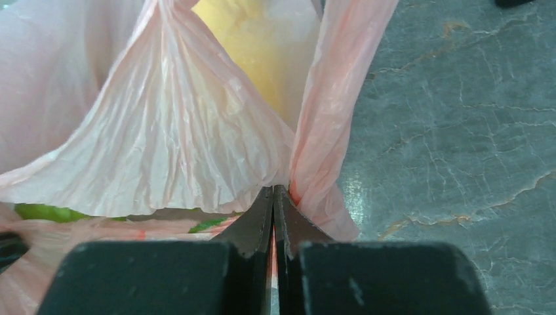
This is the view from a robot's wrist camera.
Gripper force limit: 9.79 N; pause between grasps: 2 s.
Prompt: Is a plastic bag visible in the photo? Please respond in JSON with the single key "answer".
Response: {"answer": "yes"}

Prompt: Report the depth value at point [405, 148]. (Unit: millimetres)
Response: around 224 mm

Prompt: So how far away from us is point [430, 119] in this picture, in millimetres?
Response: around 221 mm

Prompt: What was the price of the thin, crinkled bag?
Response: The photo cannot show that.

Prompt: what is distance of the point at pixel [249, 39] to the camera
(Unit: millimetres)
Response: around 224 mm

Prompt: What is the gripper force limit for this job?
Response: The gripper force limit is 9.79 N.

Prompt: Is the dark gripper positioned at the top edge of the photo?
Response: No, it is at the bottom edge.

